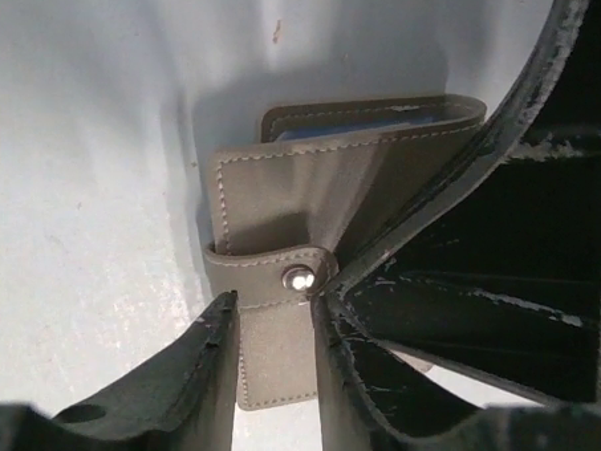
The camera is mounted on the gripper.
> How much larger is the depth of the spot at (x=491, y=13) than that of the spot at (x=523, y=364) (centimeters)? Write numbers in words.
Three centimetres
> How far do you reckon the spot at (x=491, y=13) is from the spot at (x=523, y=364) (centimeters)? Write numbers in words.
Ten centimetres
> Give me the depth of the spot at (x=197, y=381). [centimeters] Write numbers in words.
Nine centimetres
> Say the depth of the spot at (x=301, y=159). [centimeters] Write numbers in words.
Sixteen centimetres
> Is the spot at (x=587, y=116) nearer the camera than the spot at (x=334, y=207), or is it the reverse?
The spot at (x=587, y=116)
> Say whether the spot at (x=450, y=303) is located less than 7 centimetres from the camera that shot this.
No
